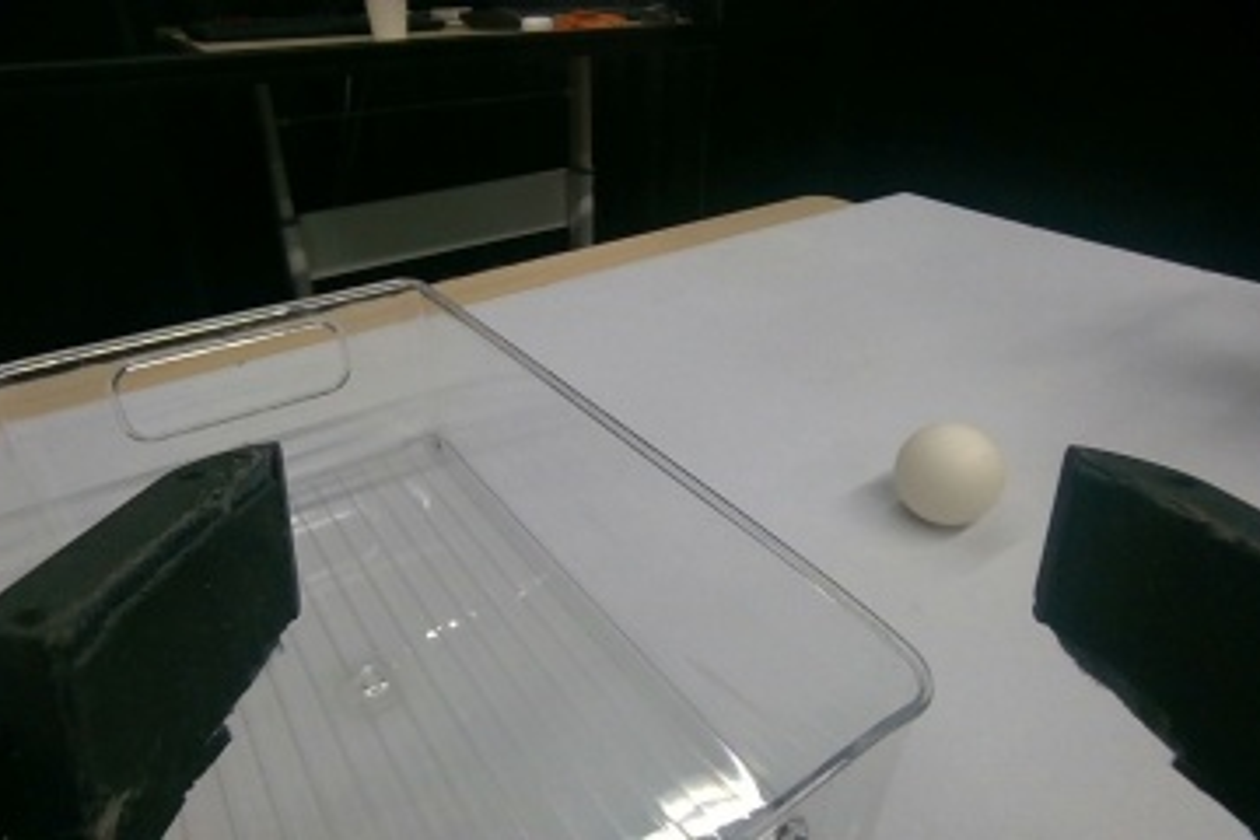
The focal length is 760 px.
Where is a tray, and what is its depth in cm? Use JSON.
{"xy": [575, 666], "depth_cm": 24.2}
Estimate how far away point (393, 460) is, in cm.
34.0
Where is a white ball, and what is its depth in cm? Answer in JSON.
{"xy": [950, 467], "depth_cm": 28.2}
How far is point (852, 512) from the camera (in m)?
0.310
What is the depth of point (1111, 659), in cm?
6.7
